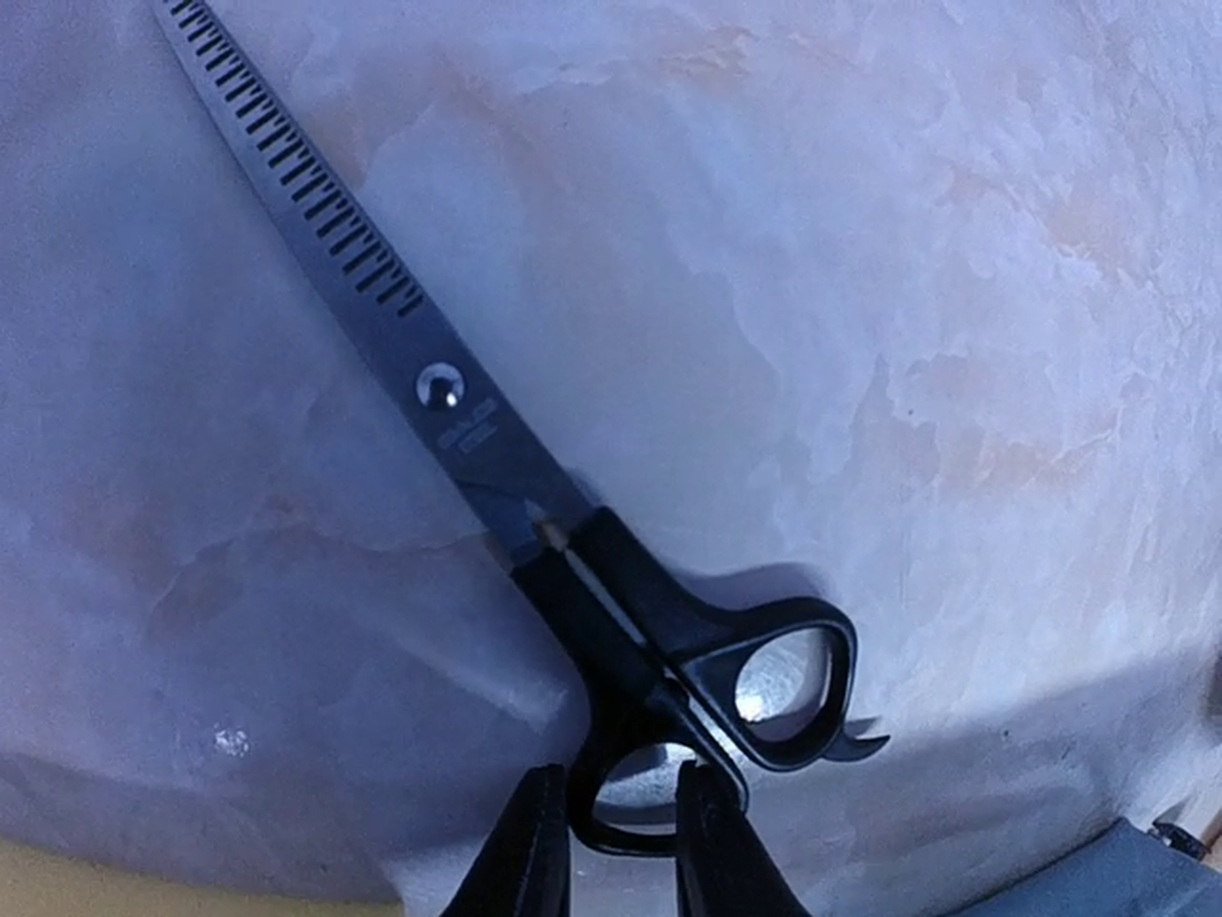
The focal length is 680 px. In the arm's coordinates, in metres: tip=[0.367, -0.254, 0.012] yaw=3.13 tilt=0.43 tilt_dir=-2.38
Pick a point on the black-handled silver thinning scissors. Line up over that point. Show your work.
Black-handled silver thinning scissors: at (652, 686)
Going straight down, the gripper lands at: (616, 786)
Gap right in the picture: about 0.005 m
Gap up in the picture: about 0.018 m
Picture right, in the arm's axes = (cos(yaw), sin(yaw)) = (cos(3.13), sin(3.13)) = (-1.000, 0.012)
Picture up, in the arm's axes = (-sin(yaw), cos(yaw)) = (-0.012, -1.000)
Move = gap right * picture right + gap up * picture up = 0.005 * (-1.000, 0.012) + 0.018 * (-0.012, -1.000) = (-0.005, -0.018) m
Target = tip + move = (0.367, -0.254) + (-0.005, -0.018) = (0.362, -0.272) m
Length of the move = sqrt((-0.005)^2 + (-0.018)^2) = 0.019 m
Lined up before the move (within 0.02 m)? 0.019 < 0.02, so yes
